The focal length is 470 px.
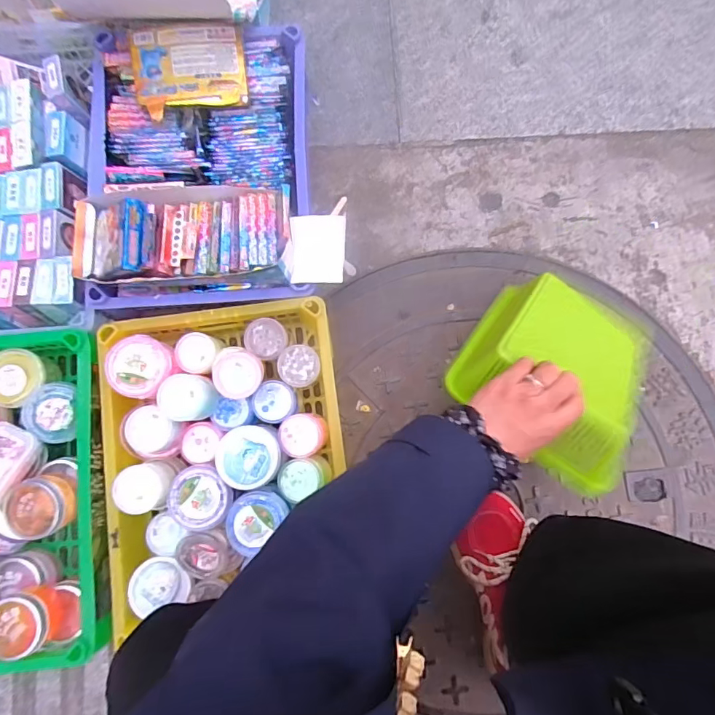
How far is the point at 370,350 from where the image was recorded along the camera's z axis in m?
0.686

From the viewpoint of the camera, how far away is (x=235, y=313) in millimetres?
614

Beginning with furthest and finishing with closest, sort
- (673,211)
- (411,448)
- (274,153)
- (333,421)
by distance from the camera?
1. (673,211)
2. (274,153)
3. (333,421)
4. (411,448)

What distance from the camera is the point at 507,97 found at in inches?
29.86

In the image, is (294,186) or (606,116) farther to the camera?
(606,116)

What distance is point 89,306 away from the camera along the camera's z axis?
0.612 m

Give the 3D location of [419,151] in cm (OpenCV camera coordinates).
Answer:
(9.8, -32.4, 74.2)

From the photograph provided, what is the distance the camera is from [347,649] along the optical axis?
9.79 inches

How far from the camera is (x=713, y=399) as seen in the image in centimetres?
67.4

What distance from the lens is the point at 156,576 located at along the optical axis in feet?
1.842

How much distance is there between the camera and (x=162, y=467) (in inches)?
21.67

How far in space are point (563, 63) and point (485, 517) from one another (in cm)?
71.8

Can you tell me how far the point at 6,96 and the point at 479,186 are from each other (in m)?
0.686

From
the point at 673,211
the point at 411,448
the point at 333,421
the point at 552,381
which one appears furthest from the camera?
the point at 673,211

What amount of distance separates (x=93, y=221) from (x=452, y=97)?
56.6 centimetres

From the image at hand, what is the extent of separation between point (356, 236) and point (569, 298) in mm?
314

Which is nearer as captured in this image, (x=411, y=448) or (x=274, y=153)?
(x=411, y=448)

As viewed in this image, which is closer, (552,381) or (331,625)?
(331,625)

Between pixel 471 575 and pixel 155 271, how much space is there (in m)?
0.528

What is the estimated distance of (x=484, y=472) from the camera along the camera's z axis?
39.7cm

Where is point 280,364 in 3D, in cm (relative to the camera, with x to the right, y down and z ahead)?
(-9.5, 0.9, 58.6)

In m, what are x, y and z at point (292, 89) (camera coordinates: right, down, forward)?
(-0.091, -0.374, 0.661)

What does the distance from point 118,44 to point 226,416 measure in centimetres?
54.5
